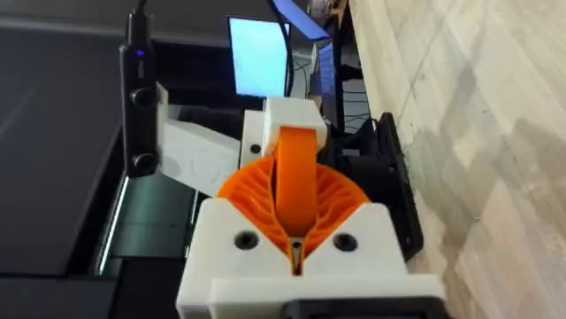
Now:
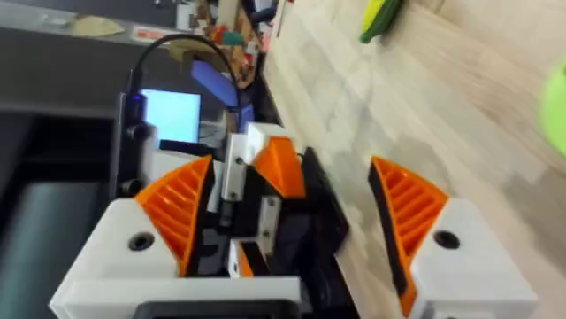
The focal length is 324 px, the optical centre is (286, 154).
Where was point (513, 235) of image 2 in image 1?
out of view
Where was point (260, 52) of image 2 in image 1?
out of view
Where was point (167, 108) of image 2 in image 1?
[254, 38]
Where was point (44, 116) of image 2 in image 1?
[155, 45]
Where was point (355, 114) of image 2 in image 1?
[453, 80]
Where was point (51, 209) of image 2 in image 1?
hidden
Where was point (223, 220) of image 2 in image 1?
hidden
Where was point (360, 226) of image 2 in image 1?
[436, 242]
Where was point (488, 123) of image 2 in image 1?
out of view
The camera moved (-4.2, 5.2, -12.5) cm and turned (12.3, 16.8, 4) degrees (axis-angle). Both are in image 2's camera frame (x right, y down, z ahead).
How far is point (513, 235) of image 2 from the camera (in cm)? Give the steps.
Match in image 1: out of view, so can't triangulate
Depth: about 25.3 cm
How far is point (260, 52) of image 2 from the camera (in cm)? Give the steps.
Match in image 1: out of view, so can't triangulate
Depth: about 103.6 cm
